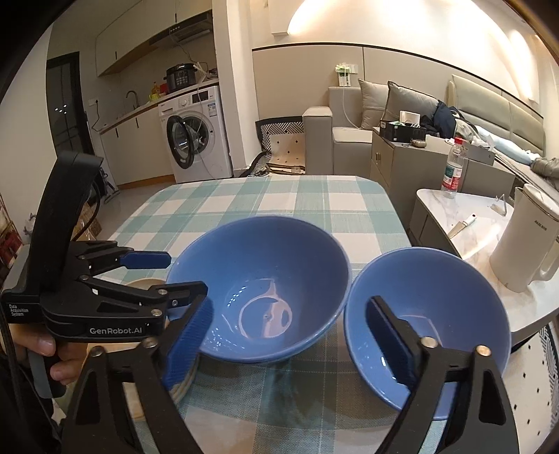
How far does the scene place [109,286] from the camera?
0.339ft

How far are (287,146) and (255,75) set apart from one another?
2.721ft

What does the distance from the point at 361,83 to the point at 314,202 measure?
1584 millimetres

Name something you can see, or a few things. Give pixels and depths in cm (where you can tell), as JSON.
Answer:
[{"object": "large bowl", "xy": [259, 279], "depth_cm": 25.4}, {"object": "tan plate", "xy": [140, 283], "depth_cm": 24.5}, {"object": "water bottle", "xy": [454, 168]}, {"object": "smaller bowl", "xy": [430, 314], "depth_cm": 19.0}, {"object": "white kettle", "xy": [524, 244]}]

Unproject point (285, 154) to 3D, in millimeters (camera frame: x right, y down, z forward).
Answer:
(-44, -898, 2075)

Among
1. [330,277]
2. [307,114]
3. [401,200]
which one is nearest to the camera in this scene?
[330,277]

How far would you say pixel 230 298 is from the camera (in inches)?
9.23

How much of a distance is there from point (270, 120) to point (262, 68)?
1.845 ft

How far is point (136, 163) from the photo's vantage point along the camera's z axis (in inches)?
72.23

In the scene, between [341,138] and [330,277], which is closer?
[330,277]

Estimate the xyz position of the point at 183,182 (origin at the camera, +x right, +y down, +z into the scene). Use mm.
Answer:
(-996, -566, 1794)

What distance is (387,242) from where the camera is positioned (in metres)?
0.331

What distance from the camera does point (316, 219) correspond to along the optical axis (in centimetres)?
40.0

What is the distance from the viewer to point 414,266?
0.645 ft

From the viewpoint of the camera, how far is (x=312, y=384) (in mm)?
179

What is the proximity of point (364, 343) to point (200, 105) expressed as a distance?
1816 mm

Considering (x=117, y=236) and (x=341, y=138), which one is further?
(x=341, y=138)

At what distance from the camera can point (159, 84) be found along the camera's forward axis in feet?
5.174
